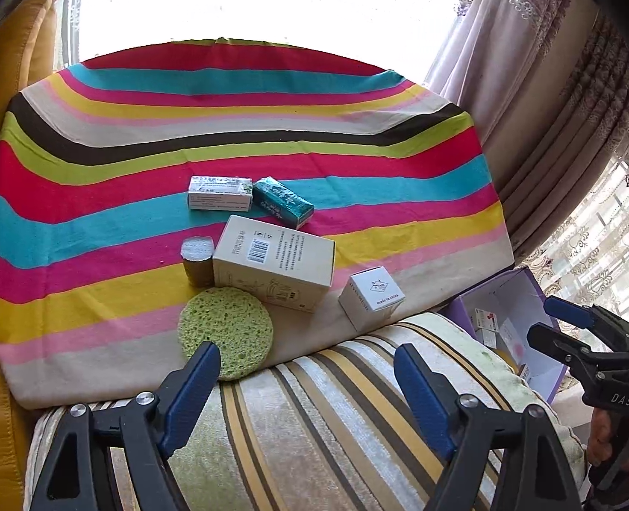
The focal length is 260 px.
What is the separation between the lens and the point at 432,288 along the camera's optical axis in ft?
1.00

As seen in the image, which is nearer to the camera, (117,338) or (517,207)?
(117,338)

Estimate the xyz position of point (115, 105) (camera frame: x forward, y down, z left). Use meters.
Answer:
(0.328, -0.294, 0.368)

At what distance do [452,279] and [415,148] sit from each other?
32.9 cm

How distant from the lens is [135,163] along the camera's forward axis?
0.993 feet

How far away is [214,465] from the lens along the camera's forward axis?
10.0 centimetres

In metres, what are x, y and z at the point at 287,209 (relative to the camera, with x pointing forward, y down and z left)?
(0.279, -0.049, 0.028)

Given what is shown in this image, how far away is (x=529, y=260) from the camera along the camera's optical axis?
952mm

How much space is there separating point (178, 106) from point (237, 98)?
130mm

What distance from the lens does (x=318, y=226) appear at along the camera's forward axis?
1.029 feet

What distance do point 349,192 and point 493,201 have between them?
0.34 metres

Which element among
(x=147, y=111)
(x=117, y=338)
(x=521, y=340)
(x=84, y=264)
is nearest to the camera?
(x=117, y=338)

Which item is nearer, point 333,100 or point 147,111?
point 147,111

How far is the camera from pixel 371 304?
21.4cm

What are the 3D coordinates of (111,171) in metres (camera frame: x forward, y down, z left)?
(0.281, -0.128, 0.287)

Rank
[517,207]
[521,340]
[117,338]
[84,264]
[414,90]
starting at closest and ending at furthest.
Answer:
[117,338], [84,264], [521,340], [414,90], [517,207]

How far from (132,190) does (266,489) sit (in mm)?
342

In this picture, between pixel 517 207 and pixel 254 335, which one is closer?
pixel 254 335

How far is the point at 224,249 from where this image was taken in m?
0.20

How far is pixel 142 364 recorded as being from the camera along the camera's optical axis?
16.8 cm

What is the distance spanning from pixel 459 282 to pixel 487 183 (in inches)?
11.18

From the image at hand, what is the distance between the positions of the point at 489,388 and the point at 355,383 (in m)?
0.11

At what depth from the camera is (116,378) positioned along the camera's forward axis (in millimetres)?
152
